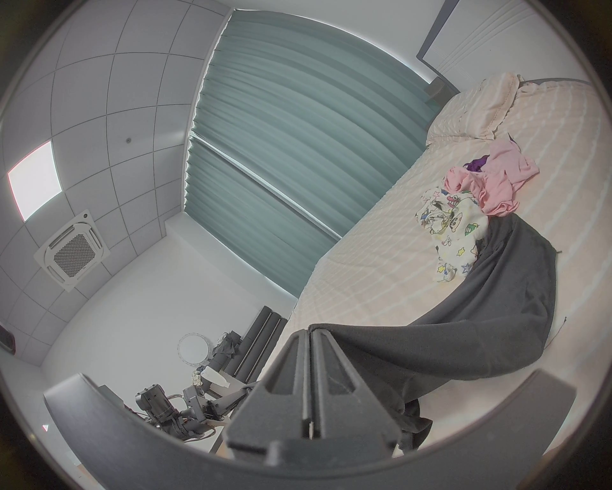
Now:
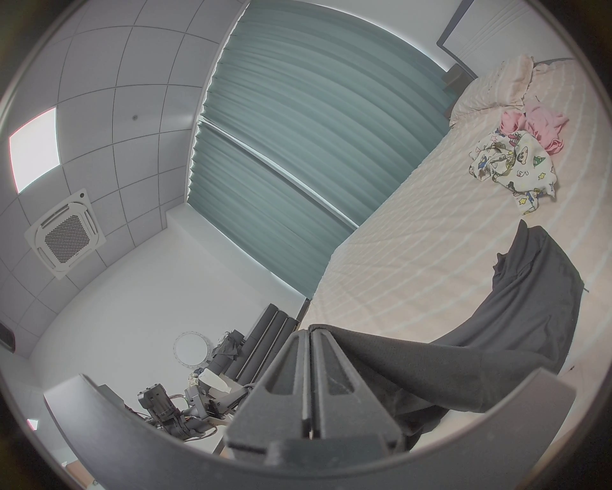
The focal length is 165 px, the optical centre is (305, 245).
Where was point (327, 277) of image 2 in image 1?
[308, 288]
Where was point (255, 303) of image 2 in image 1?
[251, 305]
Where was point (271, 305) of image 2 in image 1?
[265, 307]
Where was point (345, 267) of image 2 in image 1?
[320, 282]
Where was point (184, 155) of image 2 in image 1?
[179, 168]
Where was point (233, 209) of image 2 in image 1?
[227, 219]
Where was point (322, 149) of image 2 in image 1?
[305, 166]
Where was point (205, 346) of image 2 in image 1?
[206, 346]
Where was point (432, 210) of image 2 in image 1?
[383, 246]
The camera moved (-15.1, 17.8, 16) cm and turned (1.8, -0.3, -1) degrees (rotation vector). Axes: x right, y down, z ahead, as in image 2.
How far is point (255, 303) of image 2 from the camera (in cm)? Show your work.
In image 1: (251, 305)
Lens distortion: small
With the camera's turn undone = (251, 305) rotated by (-1.8, 0.3, 1) degrees = (250, 310)
Parallax in y = 310 - 303 = 7 px, too small to triangulate
Estimated depth ≈ 258.1 cm
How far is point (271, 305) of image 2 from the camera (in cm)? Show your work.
In image 1: (265, 307)
Lens distortion: small
With the camera's turn undone = (265, 307) rotated by (-1.8, 0.3, 1) degrees = (264, 312)
Parallax in x = 264 - 271 = -7 px, too small to triangulate
Estimated depth ≈ 239.1 cm
